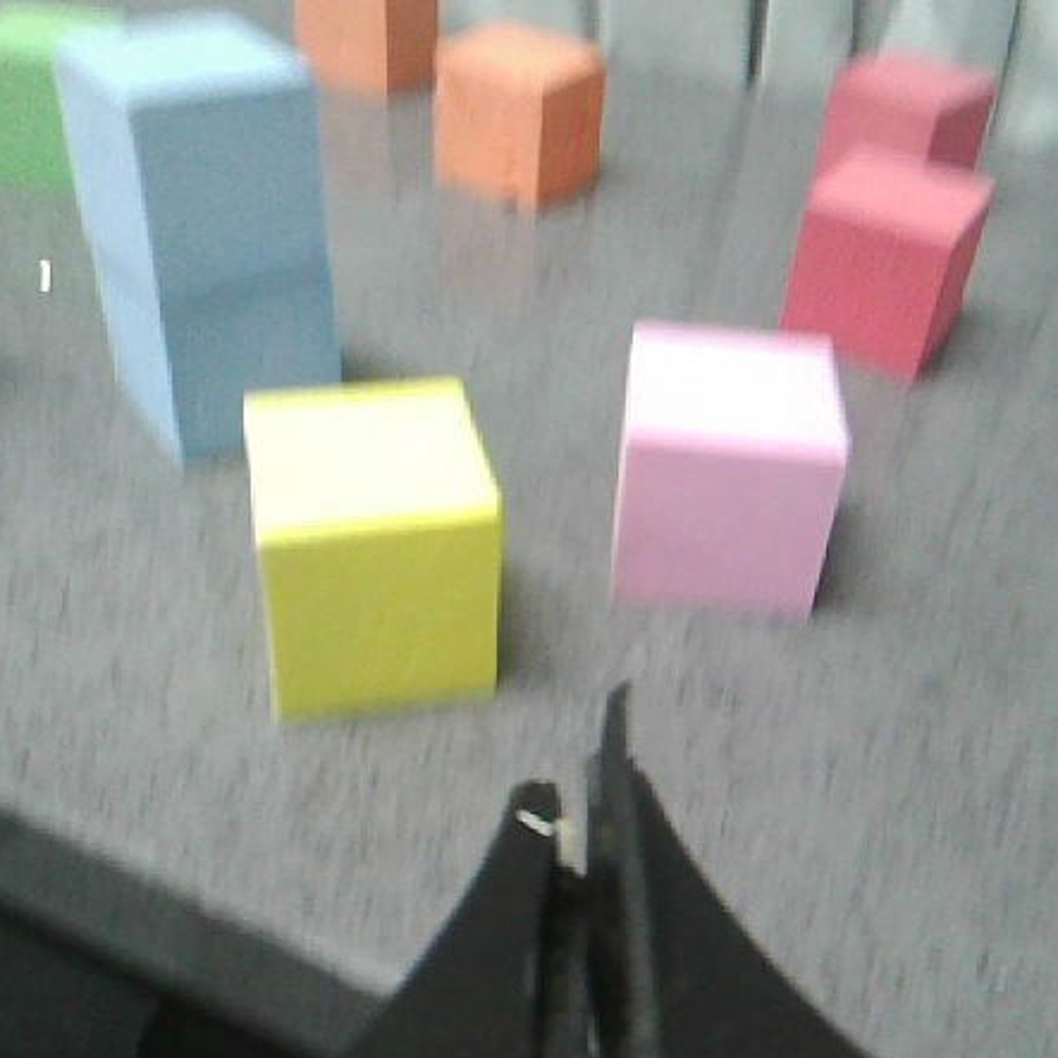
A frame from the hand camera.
Not the length, the width: how wide is the pink cube at [736, 435]? In millimetres, please. 62mm
Checking: how far is the pink cube at [736, 435] from my camera right now? In millimetres, please. 331mm
How long is the pink cube at [736, 435], as best you can tell? In millimetres, please. 87mm
